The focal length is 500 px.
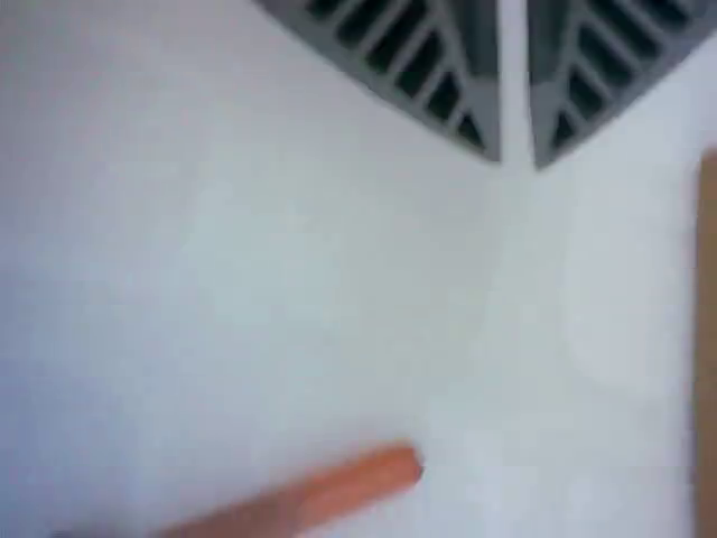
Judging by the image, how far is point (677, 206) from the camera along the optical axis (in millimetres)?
182

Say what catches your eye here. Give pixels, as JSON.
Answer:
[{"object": "orange bolt", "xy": [337, 488]}]
